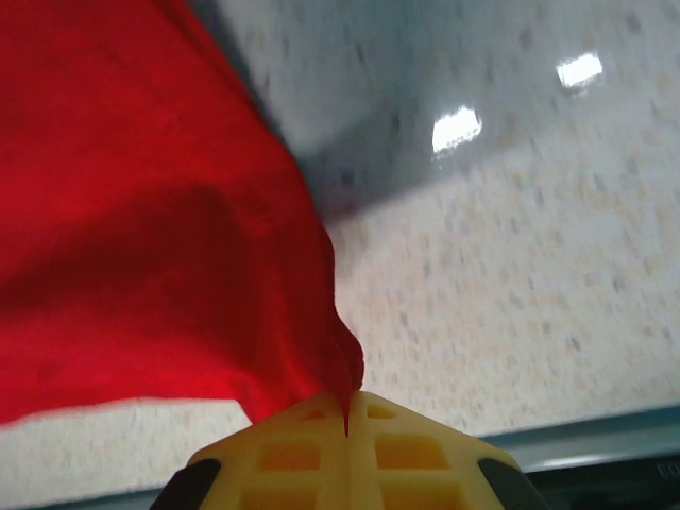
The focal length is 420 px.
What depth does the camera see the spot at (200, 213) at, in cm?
10.6

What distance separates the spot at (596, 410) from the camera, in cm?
17.2

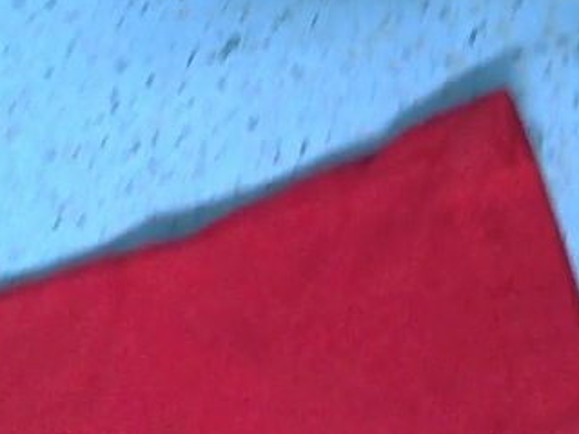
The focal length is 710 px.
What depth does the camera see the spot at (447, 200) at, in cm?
17.7

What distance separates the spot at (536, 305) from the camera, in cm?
17.3

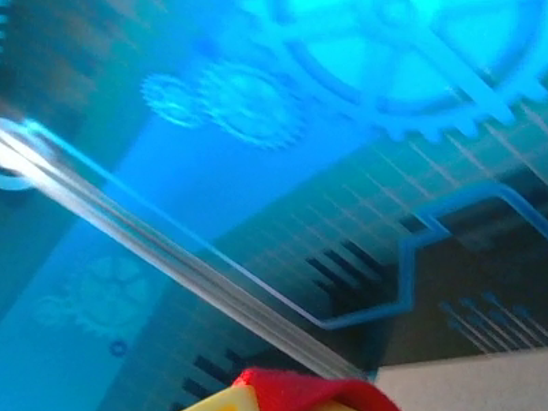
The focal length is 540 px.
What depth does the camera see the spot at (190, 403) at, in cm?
88.8

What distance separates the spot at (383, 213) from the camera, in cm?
65.5

